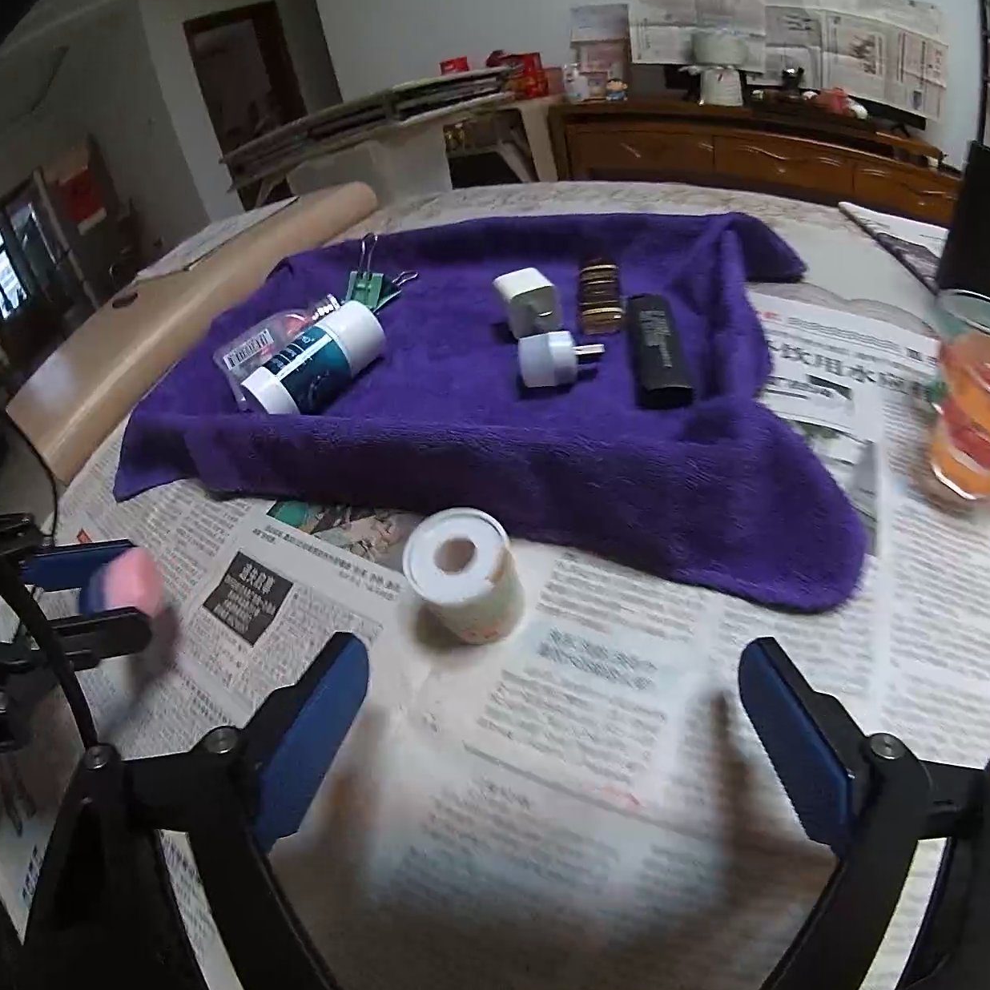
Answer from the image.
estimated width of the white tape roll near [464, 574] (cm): 3
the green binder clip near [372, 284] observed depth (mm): 285
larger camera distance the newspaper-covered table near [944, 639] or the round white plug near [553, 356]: round white plug
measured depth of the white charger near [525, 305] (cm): 22
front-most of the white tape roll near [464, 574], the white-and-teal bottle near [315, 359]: white tape roll
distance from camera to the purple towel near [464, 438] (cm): 15
